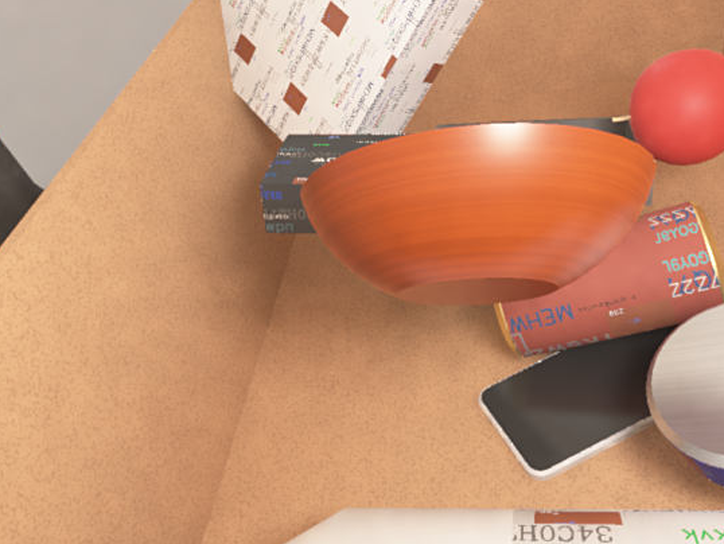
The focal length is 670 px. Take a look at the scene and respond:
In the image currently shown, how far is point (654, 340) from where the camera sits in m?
0.414

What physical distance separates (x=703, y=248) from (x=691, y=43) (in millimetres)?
352

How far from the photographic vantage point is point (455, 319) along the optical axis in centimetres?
47.8

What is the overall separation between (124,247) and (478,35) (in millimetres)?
429

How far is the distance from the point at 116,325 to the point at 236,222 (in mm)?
163

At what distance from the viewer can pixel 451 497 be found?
1.249 ft

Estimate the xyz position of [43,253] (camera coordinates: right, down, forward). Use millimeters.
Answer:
(-142, -8, 293)

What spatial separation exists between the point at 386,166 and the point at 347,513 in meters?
0.172

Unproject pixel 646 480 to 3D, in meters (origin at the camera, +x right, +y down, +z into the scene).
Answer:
(0.151, 0.111, 0.361)

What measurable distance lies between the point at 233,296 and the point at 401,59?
197 millimetres

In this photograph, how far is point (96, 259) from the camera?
32.7 cm

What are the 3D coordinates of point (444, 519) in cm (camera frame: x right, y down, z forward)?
(3.5, 10.6, 28.9)

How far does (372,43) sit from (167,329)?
8.51 inches

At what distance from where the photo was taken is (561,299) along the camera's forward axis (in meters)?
0.383

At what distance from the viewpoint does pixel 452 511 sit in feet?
0.977

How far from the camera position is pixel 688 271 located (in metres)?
0.358

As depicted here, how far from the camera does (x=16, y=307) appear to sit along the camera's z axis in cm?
27.5

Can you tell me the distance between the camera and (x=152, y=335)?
36.9 centimetres
